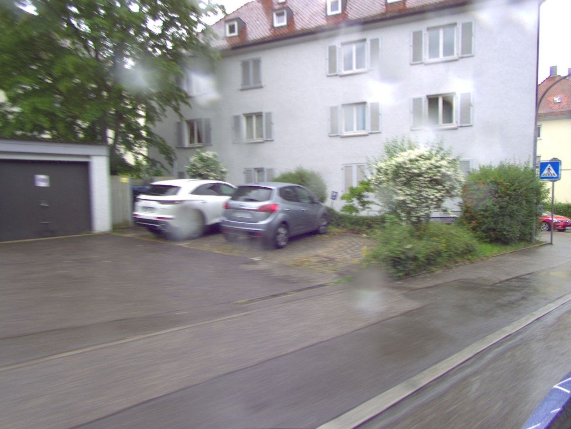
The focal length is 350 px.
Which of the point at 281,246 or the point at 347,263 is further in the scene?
the point at 281,246

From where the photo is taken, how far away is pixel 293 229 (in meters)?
9.59

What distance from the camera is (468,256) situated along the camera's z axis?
898cm

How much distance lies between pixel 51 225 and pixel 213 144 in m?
10.4

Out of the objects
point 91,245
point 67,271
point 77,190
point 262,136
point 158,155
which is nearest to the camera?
point 67,271

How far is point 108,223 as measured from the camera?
456 inches

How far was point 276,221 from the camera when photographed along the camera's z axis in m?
8.70

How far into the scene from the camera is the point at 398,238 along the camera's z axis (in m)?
7.16

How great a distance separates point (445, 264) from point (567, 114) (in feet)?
109

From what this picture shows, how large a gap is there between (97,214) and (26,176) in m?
2.03

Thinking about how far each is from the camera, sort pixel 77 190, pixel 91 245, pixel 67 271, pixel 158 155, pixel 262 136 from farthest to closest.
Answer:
pixel 158 155
pixel 262 136
pixel 77 190
pixel 91 245
pixel 67 271

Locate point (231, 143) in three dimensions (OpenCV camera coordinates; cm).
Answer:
(-286, -366, 1887)

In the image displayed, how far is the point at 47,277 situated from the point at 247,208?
4421mm

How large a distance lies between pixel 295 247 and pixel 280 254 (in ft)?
2.66

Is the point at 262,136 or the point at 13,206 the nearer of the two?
the point at 13,206

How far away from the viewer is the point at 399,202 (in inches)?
354

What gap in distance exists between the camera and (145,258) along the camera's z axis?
285 inches

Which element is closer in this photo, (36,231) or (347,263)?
(347,263)

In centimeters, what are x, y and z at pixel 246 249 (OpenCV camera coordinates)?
(-96, 82, 861)

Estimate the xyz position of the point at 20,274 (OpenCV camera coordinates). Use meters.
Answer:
(-4.42, 0.95, 5.87)

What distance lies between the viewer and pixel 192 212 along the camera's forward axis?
9.84m

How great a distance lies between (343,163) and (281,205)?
8627 millimetres

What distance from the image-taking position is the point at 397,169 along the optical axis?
798 cm
